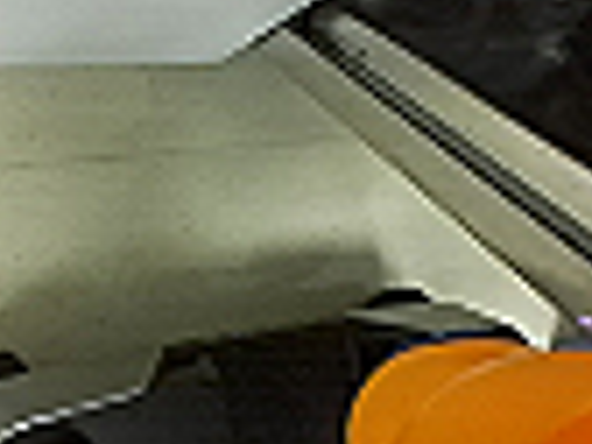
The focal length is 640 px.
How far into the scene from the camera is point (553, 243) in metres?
0.426

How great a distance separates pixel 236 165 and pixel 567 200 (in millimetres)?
556

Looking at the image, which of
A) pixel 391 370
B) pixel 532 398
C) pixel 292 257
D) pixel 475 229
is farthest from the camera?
pixel 292 257

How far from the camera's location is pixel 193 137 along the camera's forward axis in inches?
34.96

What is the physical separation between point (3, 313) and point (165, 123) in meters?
0.324

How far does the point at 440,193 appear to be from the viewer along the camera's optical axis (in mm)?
508

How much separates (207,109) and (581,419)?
0.823 m

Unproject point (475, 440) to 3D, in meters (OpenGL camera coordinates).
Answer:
(0.035, -0.043, -0.125)

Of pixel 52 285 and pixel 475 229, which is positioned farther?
pixel 52 285

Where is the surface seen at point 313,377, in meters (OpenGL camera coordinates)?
(0.018, -0.167, -0.680)

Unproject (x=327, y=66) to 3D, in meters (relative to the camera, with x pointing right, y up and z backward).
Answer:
(0.030, 0.149, -0.628)

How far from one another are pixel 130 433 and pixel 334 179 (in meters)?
0.563

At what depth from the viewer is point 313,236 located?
0.985 metres

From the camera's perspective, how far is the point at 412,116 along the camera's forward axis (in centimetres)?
54.4

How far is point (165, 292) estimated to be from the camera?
0.862 metres

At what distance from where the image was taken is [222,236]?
35.69 inches

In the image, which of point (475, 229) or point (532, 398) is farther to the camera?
point (475, 229)

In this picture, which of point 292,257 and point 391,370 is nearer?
point 391,370

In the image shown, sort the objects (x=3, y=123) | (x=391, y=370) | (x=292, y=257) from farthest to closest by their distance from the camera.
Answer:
(x=292, y=257), (x=3, y=123), (x=391, y=370)

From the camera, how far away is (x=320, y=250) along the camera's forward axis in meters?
0.991

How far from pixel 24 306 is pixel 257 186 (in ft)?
1.181

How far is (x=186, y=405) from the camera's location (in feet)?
1.882

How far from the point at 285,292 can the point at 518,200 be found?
54.4 centimetres
